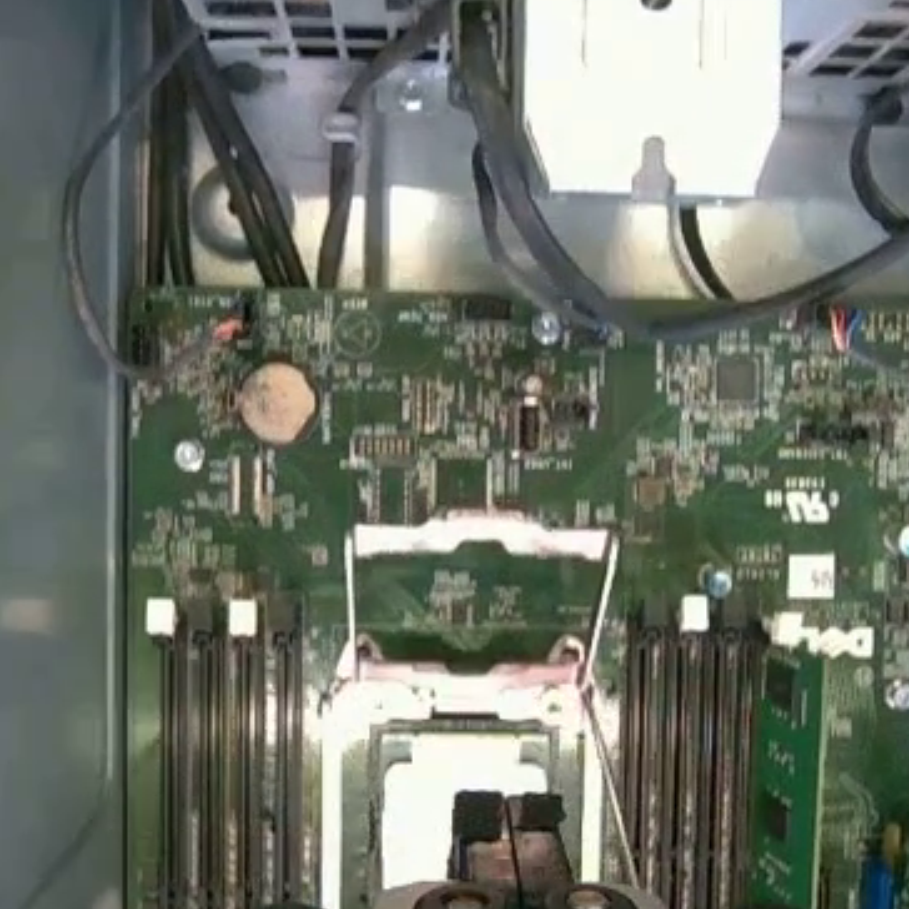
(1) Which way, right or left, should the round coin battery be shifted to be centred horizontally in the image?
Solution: Right
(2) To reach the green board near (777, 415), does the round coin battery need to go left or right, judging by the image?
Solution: Right
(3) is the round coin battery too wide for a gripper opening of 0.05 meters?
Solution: No
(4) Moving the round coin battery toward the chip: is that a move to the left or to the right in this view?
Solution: Right
